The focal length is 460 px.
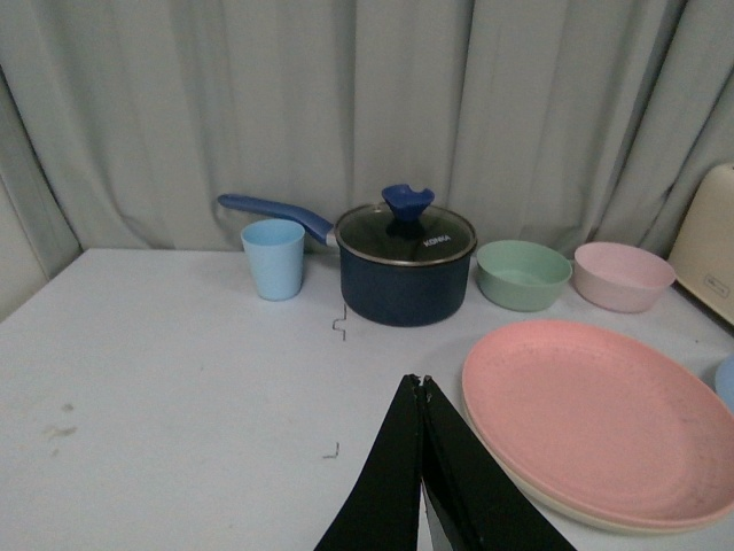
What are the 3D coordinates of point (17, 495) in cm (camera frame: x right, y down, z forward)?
(-27.0, 16.5, 35.1)

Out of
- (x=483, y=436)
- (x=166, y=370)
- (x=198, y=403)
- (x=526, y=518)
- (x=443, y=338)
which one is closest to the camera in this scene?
(x=526, y=518)

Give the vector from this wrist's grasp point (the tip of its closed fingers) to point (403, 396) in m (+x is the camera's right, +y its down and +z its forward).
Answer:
(-0.002, 0.001, -0.012)

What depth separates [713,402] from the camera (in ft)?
1.28

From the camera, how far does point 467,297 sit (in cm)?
58.8

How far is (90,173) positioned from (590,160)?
2.115 feet

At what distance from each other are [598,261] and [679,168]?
0.15 meters

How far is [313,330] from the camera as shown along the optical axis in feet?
1.72

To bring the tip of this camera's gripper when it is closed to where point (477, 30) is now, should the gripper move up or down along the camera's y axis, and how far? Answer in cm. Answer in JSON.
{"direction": "up", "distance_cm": 28.7}

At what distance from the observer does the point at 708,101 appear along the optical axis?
0.53 meters

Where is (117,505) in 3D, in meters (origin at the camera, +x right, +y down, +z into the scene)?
(-0.190, 0.170, 0.345)

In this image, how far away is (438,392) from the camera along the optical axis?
0.09 m

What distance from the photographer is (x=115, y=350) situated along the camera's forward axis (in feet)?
1.62

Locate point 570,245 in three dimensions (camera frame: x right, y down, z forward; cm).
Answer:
(29.2, -5.3, 65.4)

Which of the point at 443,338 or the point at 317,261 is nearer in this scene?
the point at 443,338

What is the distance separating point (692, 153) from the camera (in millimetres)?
577

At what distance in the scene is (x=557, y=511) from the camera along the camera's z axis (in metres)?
0.33

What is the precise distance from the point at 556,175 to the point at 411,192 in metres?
0.21

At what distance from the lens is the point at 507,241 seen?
628mm

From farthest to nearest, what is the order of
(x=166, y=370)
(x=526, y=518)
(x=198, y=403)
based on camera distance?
1. (x=166, y=370)
2. (x=198, y=403)
3. (x=526, y=518)

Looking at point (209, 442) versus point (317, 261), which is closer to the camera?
point (209, 442)

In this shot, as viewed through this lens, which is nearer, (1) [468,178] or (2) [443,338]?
(2) [443,338]

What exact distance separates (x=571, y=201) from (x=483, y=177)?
137 mm

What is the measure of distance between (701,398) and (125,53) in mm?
670

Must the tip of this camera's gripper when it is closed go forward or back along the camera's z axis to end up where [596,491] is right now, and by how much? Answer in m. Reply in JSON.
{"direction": "forward", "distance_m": 0.244}

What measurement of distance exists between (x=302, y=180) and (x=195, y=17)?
0.693 feet

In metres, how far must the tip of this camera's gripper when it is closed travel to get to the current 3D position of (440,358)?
0.40
